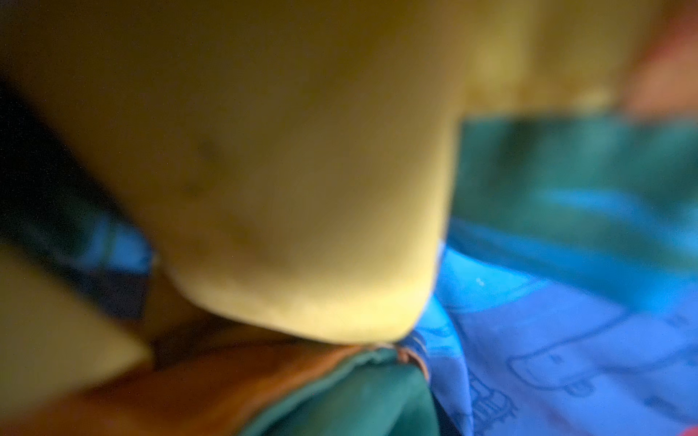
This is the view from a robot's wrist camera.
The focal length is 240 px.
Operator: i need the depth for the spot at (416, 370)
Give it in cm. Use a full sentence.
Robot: Along the camera's viewing axis, the spot at (416, 370) is 8.7cm out.
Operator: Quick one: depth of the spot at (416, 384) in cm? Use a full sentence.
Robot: Relative to the camera, the spot at (416, 384) sits at a depth of 8.4cm.
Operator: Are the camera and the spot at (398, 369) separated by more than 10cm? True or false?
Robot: false
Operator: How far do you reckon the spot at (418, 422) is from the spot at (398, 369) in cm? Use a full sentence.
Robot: The straight-line distance between the spot at (418, 422) and the spot at (398, 369) is 1.5cm.
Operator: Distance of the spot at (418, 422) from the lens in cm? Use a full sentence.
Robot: The camera is separated from the spot at (418, 422) by 7.1cm.
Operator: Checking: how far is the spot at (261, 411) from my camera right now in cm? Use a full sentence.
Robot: In this image, the depth of the spot at (261, 411) is roughly 6.4cm.
